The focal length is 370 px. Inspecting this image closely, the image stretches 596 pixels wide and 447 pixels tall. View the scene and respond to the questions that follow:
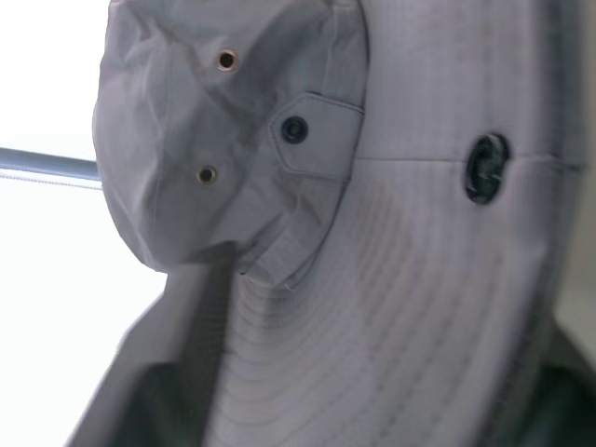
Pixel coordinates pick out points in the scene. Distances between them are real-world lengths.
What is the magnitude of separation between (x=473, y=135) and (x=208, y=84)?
0.095 meters

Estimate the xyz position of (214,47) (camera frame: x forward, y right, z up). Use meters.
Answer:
(0.129, -0.029, 0.063)

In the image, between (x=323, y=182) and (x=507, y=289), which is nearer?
(x=507, y=289)

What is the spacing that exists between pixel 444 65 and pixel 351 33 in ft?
0.215

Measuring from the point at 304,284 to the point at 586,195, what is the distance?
0.101 m

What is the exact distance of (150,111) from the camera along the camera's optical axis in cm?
13.2

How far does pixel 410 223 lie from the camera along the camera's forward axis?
0.080 m

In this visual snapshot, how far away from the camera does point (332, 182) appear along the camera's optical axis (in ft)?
0.463

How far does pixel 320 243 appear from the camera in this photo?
0.151 metres

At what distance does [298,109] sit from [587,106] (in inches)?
3.44

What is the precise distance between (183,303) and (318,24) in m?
0.110

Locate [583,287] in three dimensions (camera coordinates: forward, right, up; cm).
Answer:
(7.6, 6.0, -1.3)

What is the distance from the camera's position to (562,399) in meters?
0.060

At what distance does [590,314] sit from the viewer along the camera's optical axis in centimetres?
7.2

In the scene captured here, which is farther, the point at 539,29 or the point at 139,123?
the point at 139,123

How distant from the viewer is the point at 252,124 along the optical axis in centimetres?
14.0

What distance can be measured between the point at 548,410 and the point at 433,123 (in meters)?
0.057

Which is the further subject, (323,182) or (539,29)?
(323,182)

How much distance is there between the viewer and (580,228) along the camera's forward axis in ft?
0.255

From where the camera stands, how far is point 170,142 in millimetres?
132

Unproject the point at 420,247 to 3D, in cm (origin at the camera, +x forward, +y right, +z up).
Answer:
(7.6, 2.5, -0.5)
